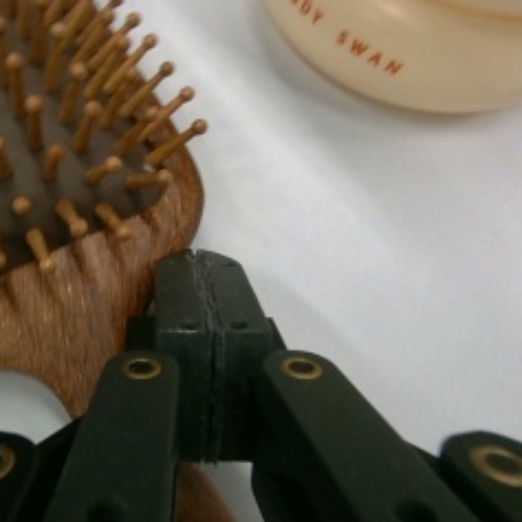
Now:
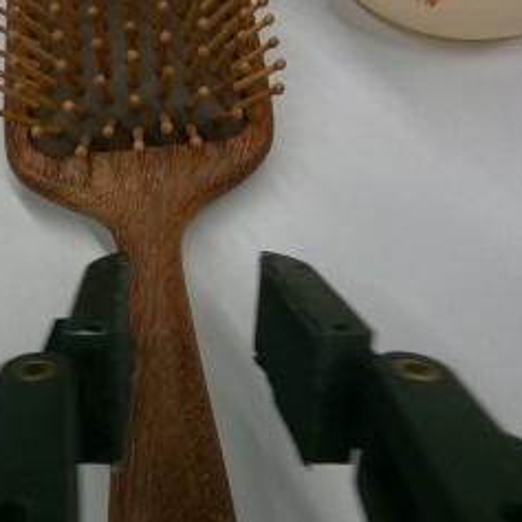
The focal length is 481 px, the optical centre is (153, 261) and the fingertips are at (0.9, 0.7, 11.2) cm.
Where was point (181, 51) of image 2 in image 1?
[55, 113]
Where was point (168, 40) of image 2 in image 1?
[38, 107]
